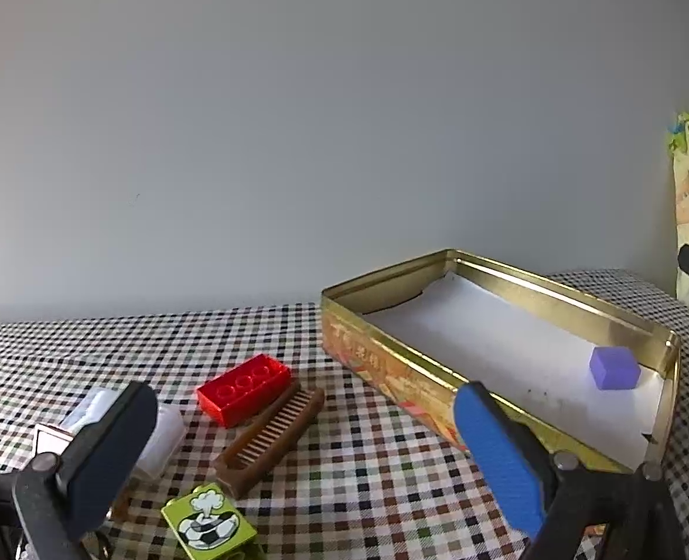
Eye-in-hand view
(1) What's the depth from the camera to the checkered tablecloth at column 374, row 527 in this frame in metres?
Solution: 0.150
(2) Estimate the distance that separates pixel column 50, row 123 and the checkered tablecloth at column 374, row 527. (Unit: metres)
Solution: 0.465
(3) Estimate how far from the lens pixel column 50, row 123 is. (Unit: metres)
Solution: 0.268
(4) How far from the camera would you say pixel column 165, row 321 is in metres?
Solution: 0.341
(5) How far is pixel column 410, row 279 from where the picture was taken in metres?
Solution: 0.369
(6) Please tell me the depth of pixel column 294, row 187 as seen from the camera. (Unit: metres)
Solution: 0.352
